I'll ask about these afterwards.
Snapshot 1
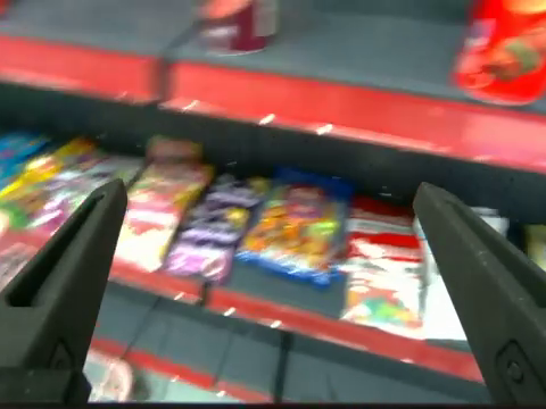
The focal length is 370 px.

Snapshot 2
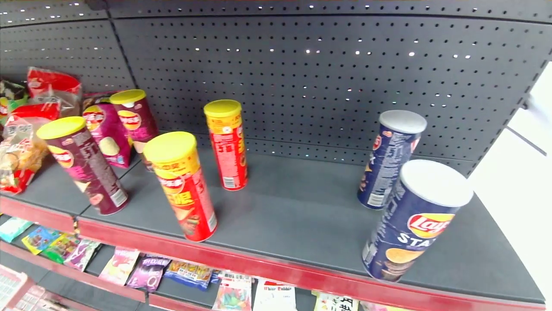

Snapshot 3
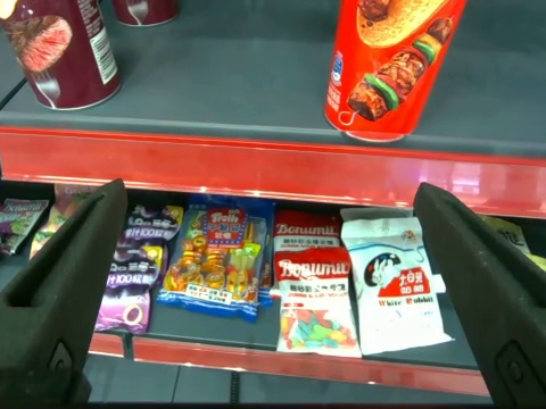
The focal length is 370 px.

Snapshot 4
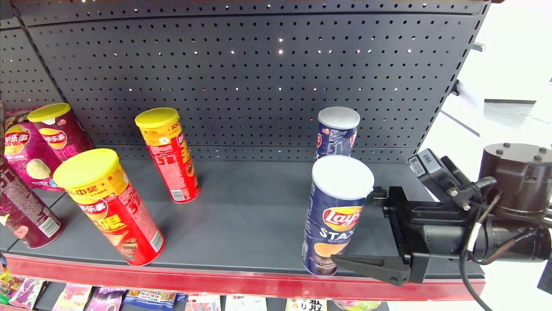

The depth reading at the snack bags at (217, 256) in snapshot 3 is sixty-one centimetres.
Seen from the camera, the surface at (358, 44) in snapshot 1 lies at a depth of thirty-six centimetres.
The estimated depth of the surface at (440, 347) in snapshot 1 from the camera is fifty-nine centimetres.
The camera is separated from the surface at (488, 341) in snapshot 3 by ten centimetres.
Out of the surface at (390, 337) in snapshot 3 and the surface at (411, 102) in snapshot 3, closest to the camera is the surface at (411, 102) in snapshot 3.
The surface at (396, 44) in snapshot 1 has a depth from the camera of thirty-six centimetres.
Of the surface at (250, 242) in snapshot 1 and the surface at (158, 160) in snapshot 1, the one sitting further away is the surface at (158, 160) in snapshot 1.
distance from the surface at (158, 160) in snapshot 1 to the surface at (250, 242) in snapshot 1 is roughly thirty centimetres
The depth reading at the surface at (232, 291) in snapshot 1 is sixty-two centimetres.
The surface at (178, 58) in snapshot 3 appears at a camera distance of thirty-two centimetres.
